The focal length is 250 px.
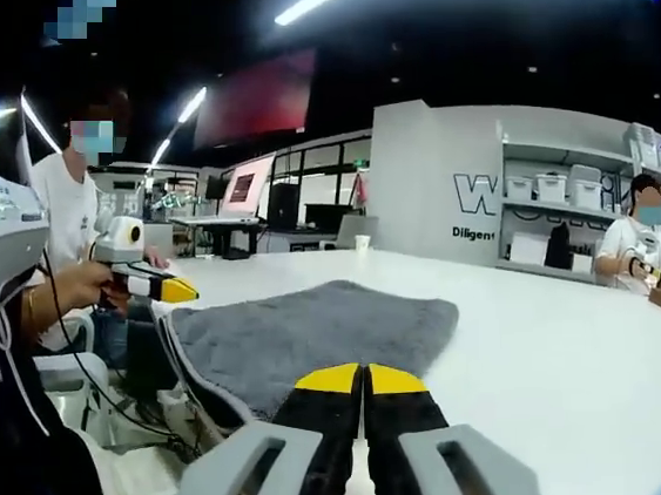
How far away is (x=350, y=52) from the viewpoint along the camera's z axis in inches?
82.12

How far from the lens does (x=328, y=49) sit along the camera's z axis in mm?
2077

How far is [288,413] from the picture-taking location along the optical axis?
0.216 ft

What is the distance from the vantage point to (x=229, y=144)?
88.0 centimetres

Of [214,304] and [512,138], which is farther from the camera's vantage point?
[512,138]

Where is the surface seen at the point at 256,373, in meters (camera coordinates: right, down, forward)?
(-0.058, 0.095, 0.165)

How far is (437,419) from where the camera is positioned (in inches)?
2.34

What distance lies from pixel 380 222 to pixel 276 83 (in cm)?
243.9

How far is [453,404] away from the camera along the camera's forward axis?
15.9 centimetres

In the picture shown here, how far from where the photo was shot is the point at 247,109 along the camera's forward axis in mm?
810

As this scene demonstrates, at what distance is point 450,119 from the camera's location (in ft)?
8.529

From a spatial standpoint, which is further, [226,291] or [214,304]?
[226,291]

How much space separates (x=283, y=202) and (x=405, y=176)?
61.10 inches

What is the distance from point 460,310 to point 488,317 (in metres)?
0.058

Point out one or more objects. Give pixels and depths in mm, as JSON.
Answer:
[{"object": "table", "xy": [553, 346], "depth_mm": 220}]

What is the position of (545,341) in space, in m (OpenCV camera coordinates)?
(0.309, 0.139, 0.239)

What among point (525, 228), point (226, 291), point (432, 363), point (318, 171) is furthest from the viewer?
point (318, 171)

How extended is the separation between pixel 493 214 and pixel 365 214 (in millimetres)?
1598
